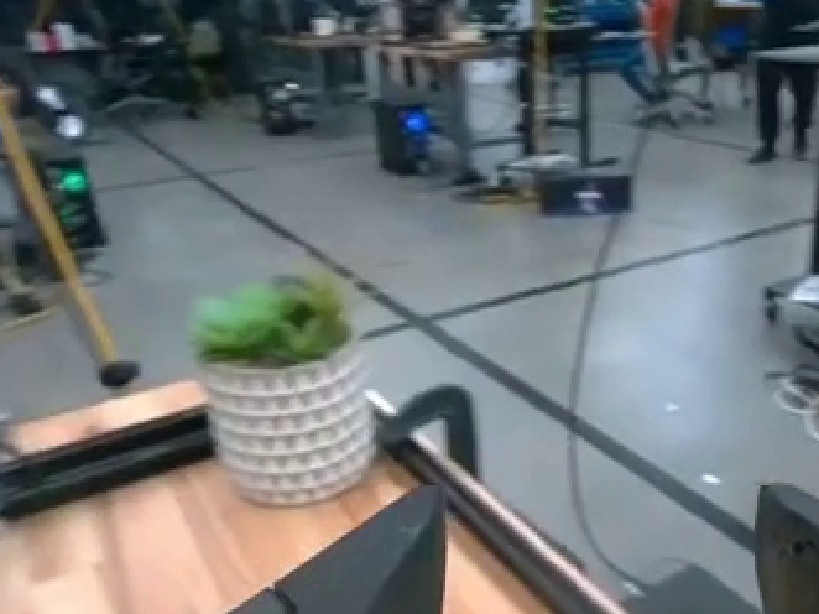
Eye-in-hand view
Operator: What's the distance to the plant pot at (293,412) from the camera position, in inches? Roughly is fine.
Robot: About 25in
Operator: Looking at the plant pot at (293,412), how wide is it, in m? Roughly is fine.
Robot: About 0.13m
